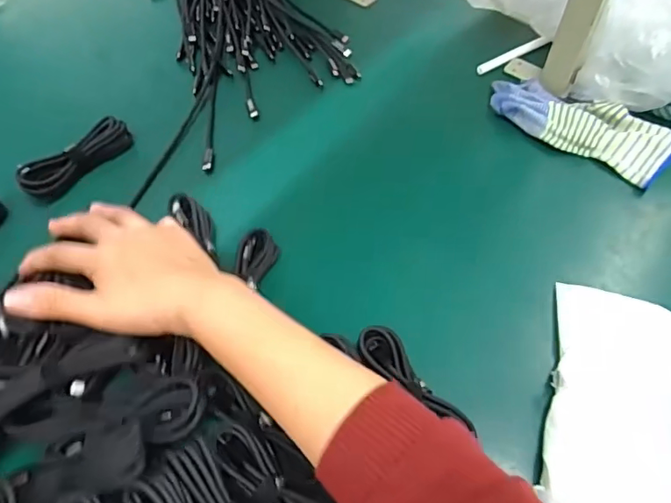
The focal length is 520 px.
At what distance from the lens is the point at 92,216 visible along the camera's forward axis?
418 mm

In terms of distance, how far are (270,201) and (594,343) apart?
31.1 cm

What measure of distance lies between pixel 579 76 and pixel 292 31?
327 mm

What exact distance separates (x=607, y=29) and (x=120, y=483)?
565 mm

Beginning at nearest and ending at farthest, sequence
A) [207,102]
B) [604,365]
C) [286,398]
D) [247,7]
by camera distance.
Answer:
[286,398] → [604,365] → [207,102] → [247,7]

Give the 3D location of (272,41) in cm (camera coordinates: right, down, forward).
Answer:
(-7.3, -24.5, 61.0)

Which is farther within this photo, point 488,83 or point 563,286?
point 488,83

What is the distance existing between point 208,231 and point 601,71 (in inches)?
16.49

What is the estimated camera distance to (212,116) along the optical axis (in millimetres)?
556

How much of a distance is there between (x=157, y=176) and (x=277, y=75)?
0.180 metres

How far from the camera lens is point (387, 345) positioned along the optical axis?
15.48 inches

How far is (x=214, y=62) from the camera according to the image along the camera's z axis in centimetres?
59.5

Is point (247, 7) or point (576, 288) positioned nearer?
point (576, 288)

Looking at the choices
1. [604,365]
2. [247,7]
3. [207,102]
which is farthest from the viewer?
[247,7]

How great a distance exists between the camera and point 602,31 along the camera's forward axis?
0.503 metres

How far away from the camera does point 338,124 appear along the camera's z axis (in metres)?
0.545

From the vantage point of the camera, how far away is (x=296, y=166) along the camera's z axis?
524 millimetres

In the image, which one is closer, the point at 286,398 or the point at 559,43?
the point at 286,398

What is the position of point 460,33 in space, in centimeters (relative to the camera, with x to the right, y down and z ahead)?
(15.0, -26.0, 61.1)

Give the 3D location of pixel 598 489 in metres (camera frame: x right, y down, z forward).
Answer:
(0.167, 0.151, 0.320)

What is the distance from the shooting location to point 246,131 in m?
0.546

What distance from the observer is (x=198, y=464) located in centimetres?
32.1

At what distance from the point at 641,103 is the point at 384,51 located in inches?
11.15
